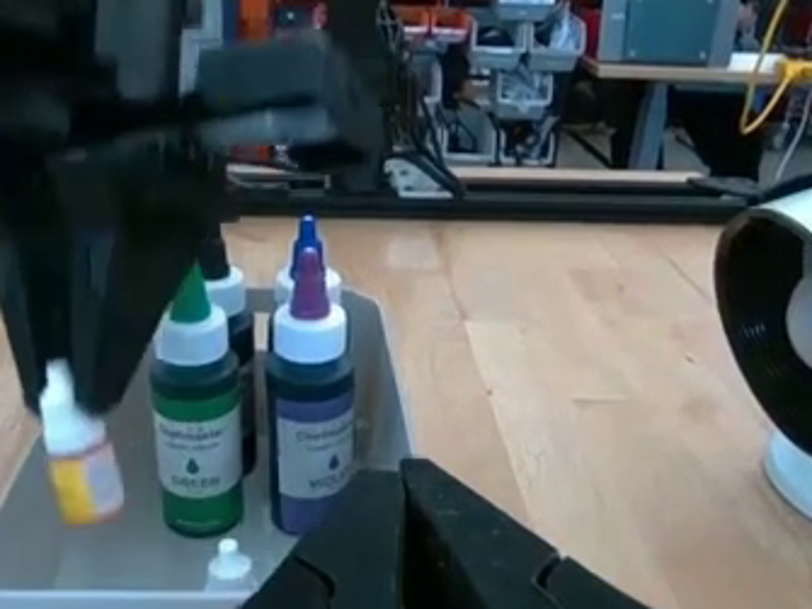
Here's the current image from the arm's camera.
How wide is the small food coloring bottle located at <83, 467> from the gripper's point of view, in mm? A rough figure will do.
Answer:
around 17 millimetres
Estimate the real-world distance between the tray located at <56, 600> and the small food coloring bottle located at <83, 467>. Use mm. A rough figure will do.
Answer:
around 49 millimetres
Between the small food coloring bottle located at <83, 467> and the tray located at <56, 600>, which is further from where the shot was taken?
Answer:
the small food coloring bottle
